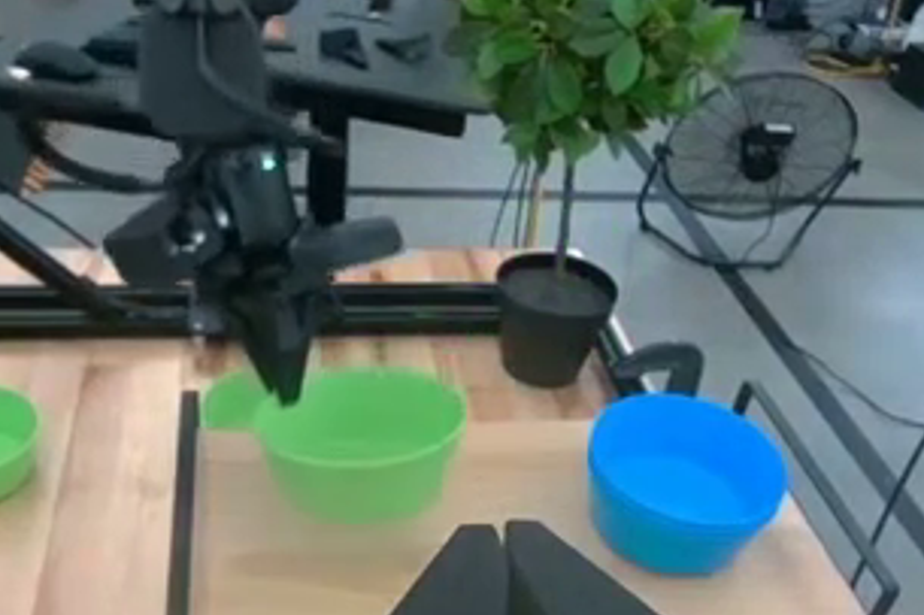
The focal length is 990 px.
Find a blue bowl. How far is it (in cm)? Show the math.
Pixel: (683, 462)
Opposite edges: (592, 484), (786, 484)
Size in the image = 786 - 592 = 194 px
Physical size: about 11.4 cm
Depth = focal length * physical size / size in the image = 990 * 11.4 / 194 = 58.2 cm
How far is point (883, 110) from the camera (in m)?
4.059
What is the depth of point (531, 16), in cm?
74.2
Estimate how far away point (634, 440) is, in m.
0.631
